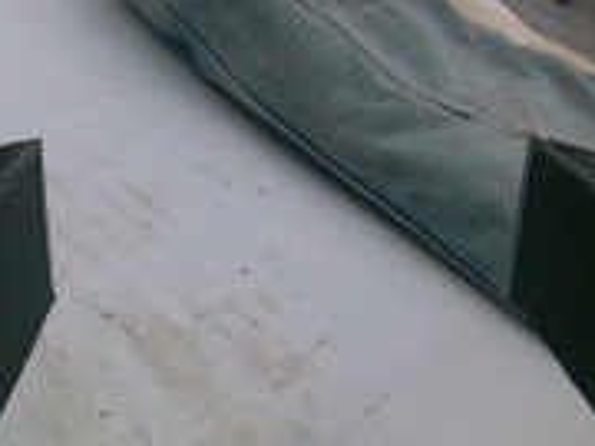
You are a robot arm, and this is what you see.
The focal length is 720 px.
**Please determine whether the spot at pixel (358, 24) is closer to the camera than the spot at pixel (395, 133).**
no

**How far off is the spot at pixel (150, 186) from the spot at pixel (137, 110)?**
~49 millimeters

**In terms of distance from the camera, does the spot at pixel (67, 28) exceed the spot at pixel (150, 186)?**
yes

**Please estimate how far the spot at pixel (236, 256) lies from the spot at pixel (560, 282).**
~138 millimeters

**does the spot at pixel (236, 256) sit further than 100 millimeters away from the lens**
yes

